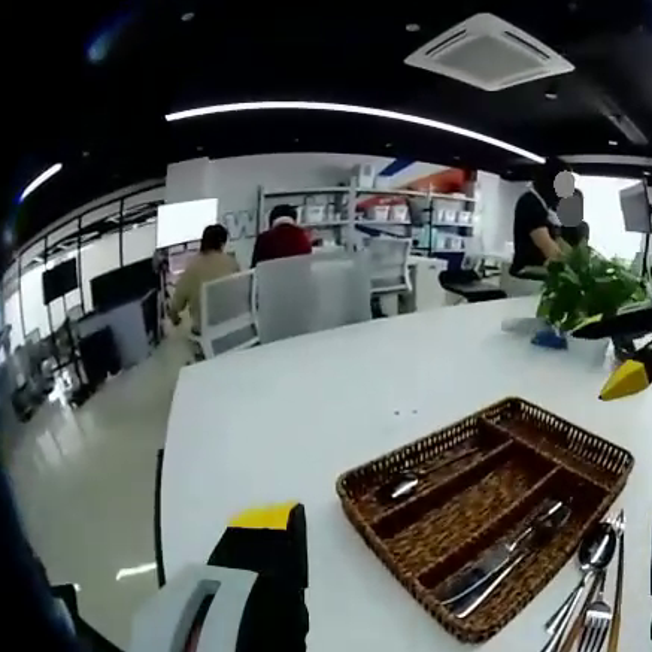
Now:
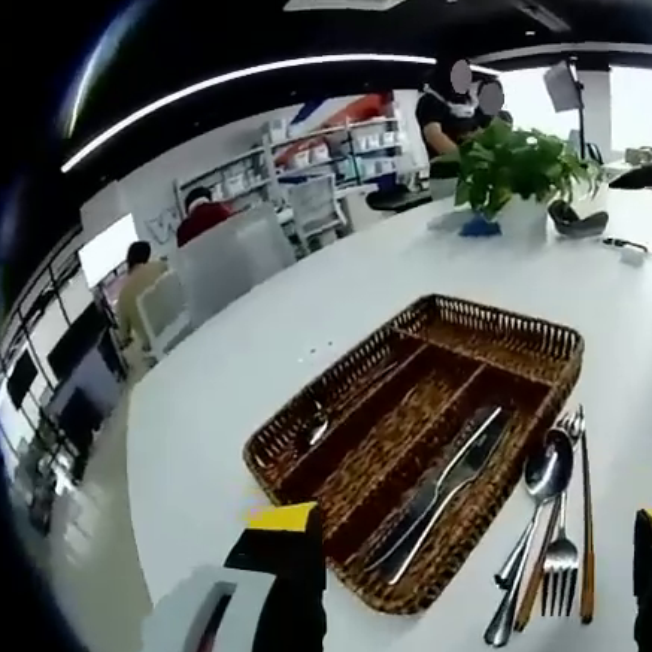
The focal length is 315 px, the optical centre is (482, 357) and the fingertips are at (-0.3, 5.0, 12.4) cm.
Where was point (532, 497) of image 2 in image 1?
[580, 570]
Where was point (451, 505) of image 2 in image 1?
[518, 566]
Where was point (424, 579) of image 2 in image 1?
[488, 617]
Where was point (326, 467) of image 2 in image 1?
[413, 518]
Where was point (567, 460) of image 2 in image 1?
[612, 545]
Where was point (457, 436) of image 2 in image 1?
[526, 517]
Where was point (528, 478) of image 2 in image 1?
[582, 553]
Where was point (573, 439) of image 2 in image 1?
[616, 533]
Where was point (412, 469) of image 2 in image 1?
[491, 535]
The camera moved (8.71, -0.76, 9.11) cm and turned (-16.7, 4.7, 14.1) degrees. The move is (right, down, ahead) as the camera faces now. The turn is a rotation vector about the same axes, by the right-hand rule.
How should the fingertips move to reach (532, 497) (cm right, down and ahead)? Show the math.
Match in image 1: (580, 570)
Lens distortion: too large to triangulate
Depth by eye ≈ 26.8 cm
Right of the camera ≈ 4.6 cm
Down from the camera ≈ 12.9 cm
From the fingertips = (right, down, depth) − fingertips = (4.6, 12.9, 26.8) − (-0.3, 5.0, 12.4) = (4.9, 7.9, 14.4) cm
Is that point where the fingertips would close? no
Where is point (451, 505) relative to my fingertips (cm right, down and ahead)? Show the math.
Match in image 1: (518, 566)
Lens distortion: too large to triangulate
Depth by eye ≈ 26.2 cm
Right of the camera ≈ -2.8 cm
Down from the camera ≈ 13.3 cm
From the fingertips = (right, down, depth) − fingertips = (-2.8, 13.3, 26.2) − (-0.3, 5.0, 12.4) = (-2.5, 8.3, 13.8) cm
Is that point where the fingertips would close? no
